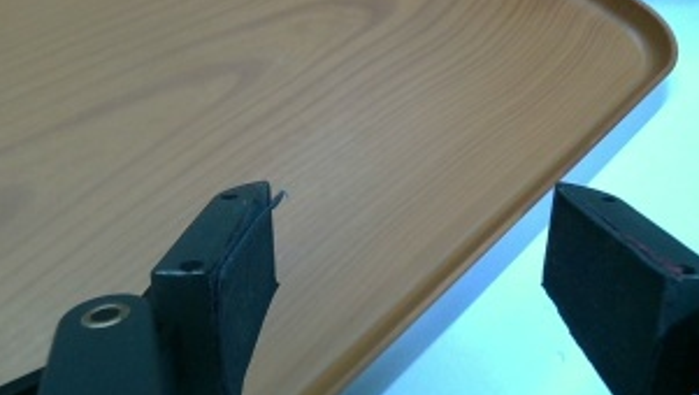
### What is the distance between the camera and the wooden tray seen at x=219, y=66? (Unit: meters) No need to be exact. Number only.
0.22

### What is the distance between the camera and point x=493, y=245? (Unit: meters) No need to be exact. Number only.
0.17

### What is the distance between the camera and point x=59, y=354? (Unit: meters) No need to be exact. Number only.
0.06

